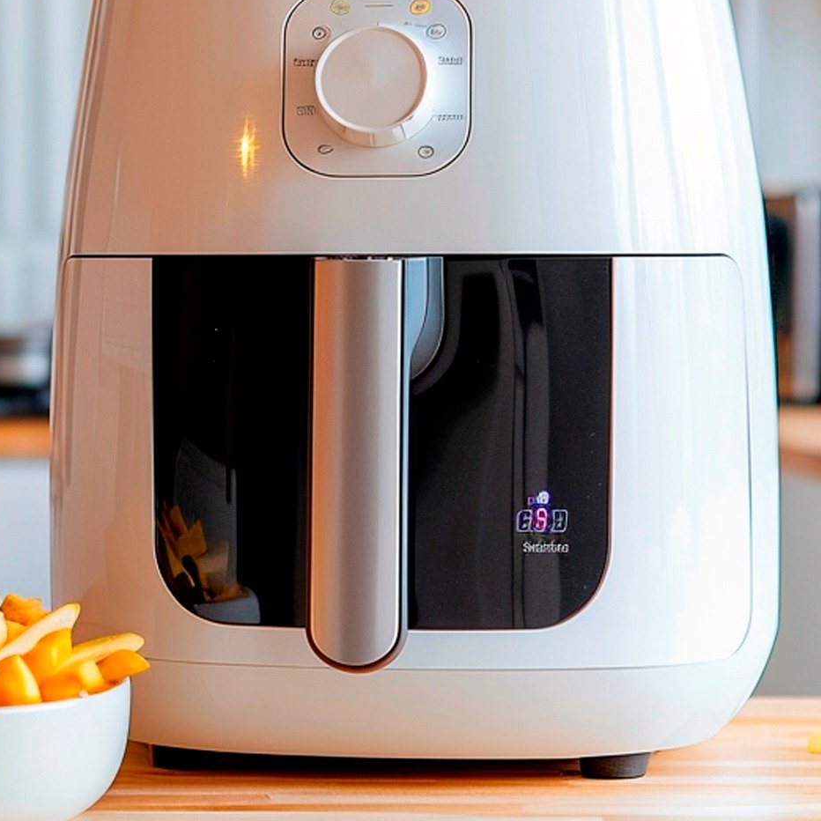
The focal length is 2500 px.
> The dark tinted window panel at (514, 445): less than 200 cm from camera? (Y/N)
Y
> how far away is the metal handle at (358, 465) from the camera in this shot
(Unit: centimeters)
Its depth is about 94 cm.
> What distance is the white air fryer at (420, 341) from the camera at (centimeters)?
95 cm or so.
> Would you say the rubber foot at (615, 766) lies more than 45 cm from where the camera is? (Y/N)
Y
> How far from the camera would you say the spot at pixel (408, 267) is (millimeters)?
I'd estimate 942 mm.
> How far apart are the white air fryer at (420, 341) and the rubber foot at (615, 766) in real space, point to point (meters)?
That's roughly 0.18 m.
